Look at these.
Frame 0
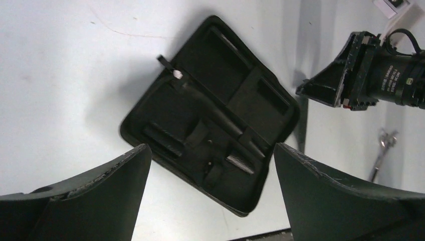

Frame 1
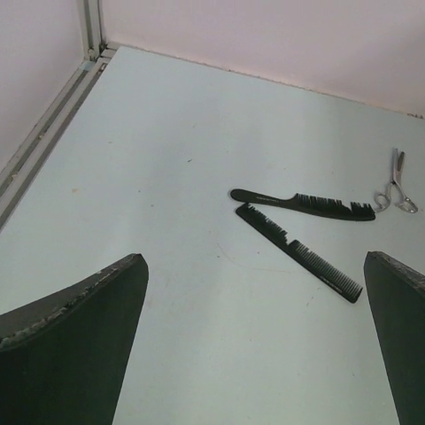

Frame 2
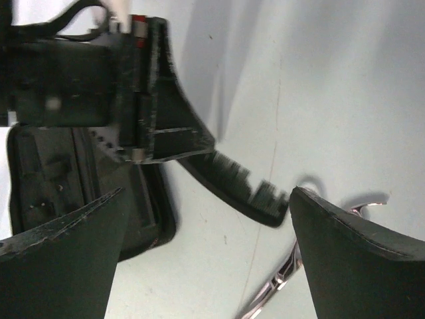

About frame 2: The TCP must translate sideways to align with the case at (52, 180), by 20 centimeters left.
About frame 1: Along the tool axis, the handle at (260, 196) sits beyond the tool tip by 27 centimeters.
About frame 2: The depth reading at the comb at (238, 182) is 26 centimeters.
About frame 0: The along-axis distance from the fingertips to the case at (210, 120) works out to 12 centimeters.
